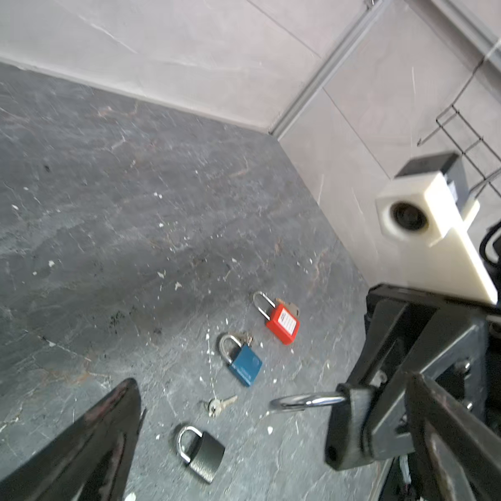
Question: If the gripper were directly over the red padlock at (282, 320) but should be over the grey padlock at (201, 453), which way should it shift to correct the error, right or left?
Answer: left

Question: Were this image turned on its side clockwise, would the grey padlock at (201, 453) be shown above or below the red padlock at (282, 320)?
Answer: above

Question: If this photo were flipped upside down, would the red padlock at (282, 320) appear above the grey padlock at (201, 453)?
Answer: no

